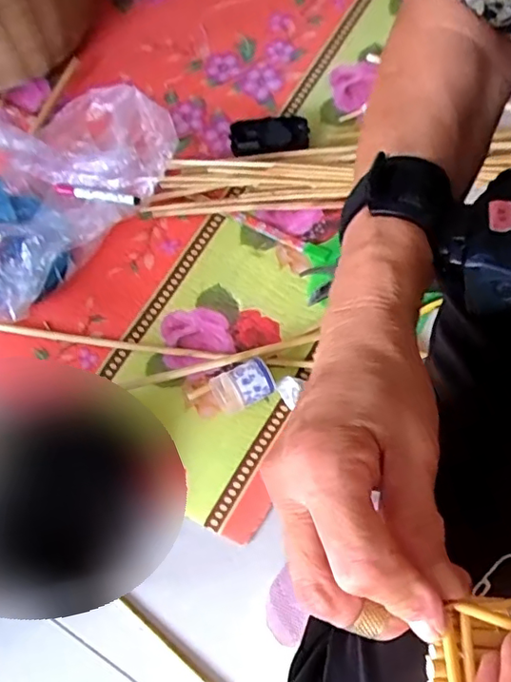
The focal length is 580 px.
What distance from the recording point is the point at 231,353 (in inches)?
30.03

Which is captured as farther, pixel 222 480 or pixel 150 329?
pixel 150 329

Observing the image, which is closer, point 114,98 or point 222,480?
point 222,480

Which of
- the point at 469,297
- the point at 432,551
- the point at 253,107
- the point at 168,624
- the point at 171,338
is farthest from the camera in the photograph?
the point at 253,107

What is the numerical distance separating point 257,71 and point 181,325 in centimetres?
45.6

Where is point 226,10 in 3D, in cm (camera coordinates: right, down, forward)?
(-4.5, -55.3, 108.0)

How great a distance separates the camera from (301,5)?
106.0 cm

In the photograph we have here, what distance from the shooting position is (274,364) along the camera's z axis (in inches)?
29.85

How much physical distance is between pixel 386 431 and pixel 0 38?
2.795 ft

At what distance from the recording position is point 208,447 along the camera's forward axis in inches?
28.11

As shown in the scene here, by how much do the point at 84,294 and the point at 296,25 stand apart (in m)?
0.603

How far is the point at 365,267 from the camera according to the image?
27.2cm

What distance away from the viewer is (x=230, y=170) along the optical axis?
2.820 ft

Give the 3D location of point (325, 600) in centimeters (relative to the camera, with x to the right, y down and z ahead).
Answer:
(2.5, 9.4, 19.7)

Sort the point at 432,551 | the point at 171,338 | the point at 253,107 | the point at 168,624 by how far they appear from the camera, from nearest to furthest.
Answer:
the point at 432,551, the point at 168,624, the point at 171,338, the point at 253,107

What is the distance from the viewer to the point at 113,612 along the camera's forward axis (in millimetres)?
654

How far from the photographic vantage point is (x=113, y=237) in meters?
0.837

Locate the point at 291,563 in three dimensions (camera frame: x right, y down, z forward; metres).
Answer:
(0.014, 0.084, 0.207)

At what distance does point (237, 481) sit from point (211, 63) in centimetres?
68.2

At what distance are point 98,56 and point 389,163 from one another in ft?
2.786

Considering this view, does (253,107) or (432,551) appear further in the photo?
(253,107)

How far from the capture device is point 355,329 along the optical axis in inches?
9.98

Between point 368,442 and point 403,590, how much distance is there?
0.053 m
